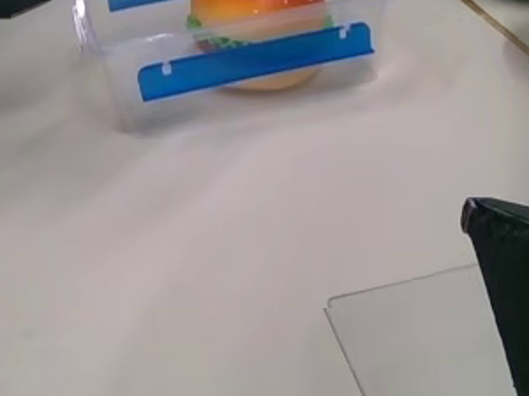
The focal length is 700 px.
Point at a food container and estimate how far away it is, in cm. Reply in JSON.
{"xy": [159, 71], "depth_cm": 41.2}
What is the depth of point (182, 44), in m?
0.408
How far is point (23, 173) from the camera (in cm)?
42.6
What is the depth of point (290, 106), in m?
0.453
